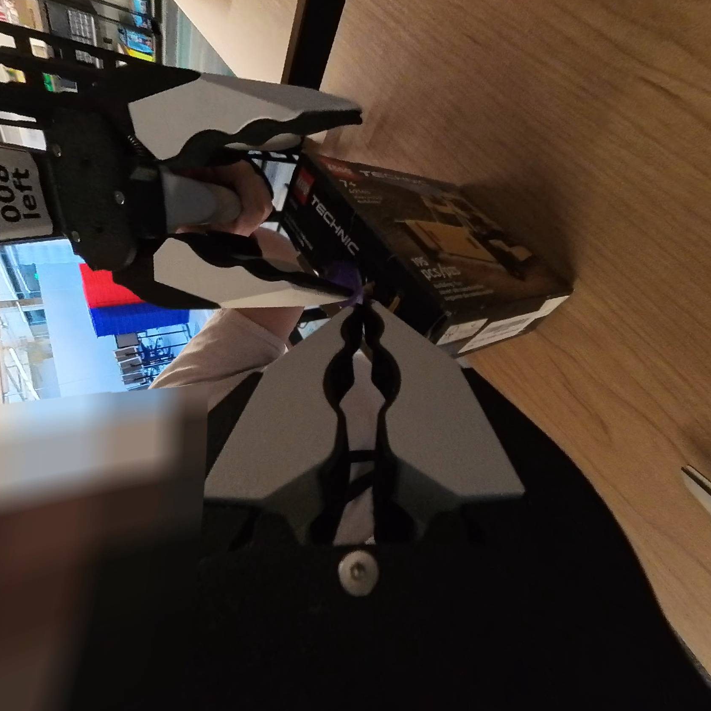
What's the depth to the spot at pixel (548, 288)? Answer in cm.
19.2 centimeters.
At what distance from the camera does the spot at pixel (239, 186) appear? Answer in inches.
8.2 inches.
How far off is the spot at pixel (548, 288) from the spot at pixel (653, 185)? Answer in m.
0.074 meters.
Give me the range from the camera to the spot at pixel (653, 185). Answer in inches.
6.8 inches.
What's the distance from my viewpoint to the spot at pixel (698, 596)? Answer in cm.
20.4 centimeters.
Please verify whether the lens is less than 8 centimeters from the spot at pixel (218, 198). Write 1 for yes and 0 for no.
0
